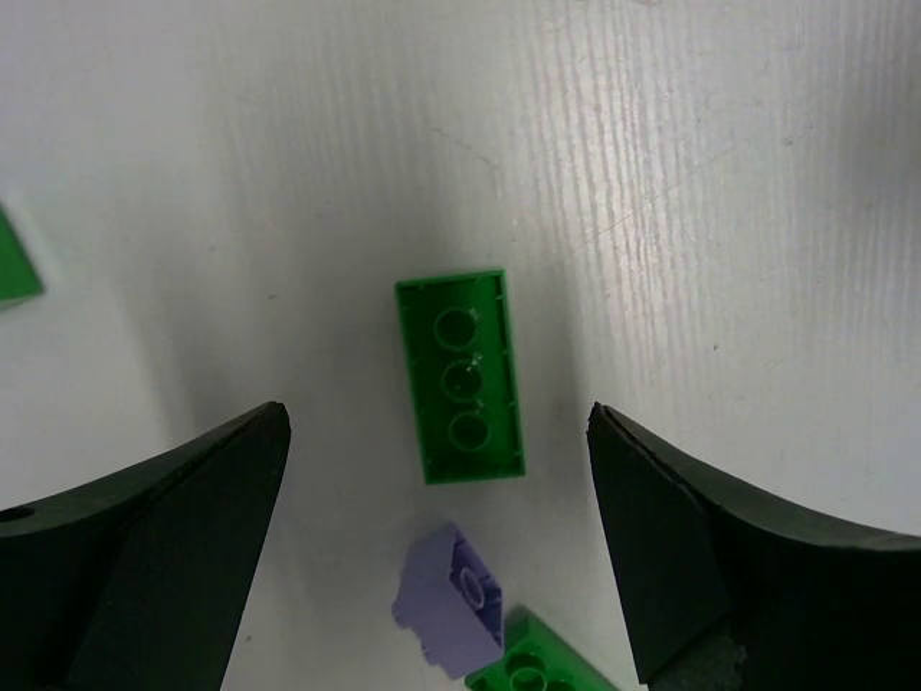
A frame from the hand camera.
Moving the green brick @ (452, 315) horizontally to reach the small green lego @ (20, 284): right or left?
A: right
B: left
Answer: B
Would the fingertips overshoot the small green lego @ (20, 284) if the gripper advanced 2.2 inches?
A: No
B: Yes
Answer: B
